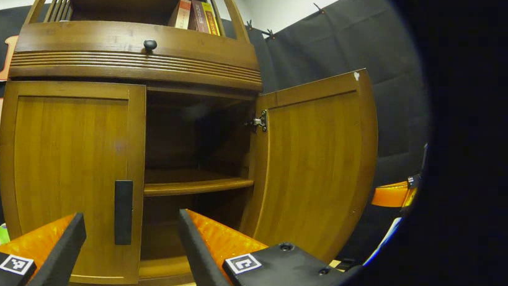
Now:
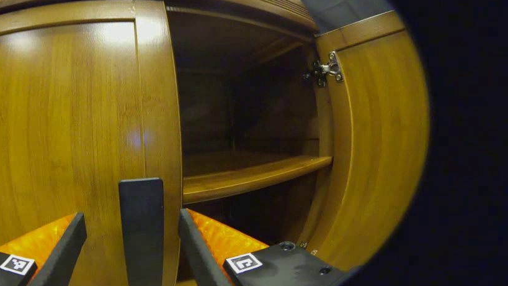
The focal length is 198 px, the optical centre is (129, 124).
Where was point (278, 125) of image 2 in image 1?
[227, 154]
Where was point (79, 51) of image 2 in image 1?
[98, 116]
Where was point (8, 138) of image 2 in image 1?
[59, 157]
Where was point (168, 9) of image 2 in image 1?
[149, 90]
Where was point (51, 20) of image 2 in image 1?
[82, 94]
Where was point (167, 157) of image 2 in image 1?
[137, 171]
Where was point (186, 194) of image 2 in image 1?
[146, 190]
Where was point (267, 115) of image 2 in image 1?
[221, 146]
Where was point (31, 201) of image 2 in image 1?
[67, 189]
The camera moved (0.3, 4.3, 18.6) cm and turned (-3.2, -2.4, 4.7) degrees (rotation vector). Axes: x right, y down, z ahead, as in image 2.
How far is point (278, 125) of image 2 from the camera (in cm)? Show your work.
Match in image 1: (227, 154)
Lens distortion: too large to triangulate
Depth ≈ 32.4 cm
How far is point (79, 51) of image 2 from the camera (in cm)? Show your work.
Match in image 1: (98, 116)
Lens distortion: too large to triangulate
Depth ≈ 16.5 cm
